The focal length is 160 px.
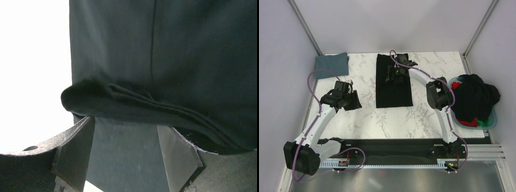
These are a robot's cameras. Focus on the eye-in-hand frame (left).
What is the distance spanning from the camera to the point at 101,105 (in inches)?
6.66

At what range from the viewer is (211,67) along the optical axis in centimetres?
12.0

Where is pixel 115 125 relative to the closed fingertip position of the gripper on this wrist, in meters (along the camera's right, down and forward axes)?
(-0.013, 0.016, 0.052)

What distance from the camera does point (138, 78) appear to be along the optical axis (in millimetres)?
152

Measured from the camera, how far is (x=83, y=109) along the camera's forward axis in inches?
6.81

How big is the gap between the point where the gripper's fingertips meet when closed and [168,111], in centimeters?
4.0

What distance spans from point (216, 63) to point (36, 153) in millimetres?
127

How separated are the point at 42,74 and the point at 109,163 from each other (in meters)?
0.18

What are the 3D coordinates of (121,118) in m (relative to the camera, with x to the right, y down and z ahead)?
(-0.006, 0.022, 0.157)

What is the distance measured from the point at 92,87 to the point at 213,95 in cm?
12.5

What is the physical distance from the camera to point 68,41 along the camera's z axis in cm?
19.9

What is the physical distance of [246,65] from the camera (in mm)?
109

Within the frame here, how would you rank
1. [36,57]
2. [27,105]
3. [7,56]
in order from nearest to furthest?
[36,57] < [7,56] < [27,105]

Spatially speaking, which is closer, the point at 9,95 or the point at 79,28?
the point at 79,28

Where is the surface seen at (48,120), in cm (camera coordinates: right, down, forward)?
(-15.5, 4.7, 30.5)

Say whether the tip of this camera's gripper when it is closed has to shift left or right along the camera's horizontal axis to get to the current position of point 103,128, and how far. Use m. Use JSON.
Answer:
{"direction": "left", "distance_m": 0.030}

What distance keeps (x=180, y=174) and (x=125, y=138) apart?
120mm

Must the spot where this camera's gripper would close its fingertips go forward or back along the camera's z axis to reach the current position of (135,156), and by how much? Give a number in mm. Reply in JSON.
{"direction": "forward", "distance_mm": 54}

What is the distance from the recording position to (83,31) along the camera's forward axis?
0.573 ft

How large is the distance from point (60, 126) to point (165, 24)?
0.25 m

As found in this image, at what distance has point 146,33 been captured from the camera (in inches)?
5.31

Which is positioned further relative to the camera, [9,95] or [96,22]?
[9,95]

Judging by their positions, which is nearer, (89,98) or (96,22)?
(96,22)

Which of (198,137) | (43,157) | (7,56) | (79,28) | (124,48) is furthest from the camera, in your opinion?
(7,56)

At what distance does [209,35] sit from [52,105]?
25.8 centimetres

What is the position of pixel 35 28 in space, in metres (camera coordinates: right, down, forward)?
(-0.132, -0.097, 0.223)

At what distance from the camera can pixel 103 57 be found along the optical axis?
0.17 metres
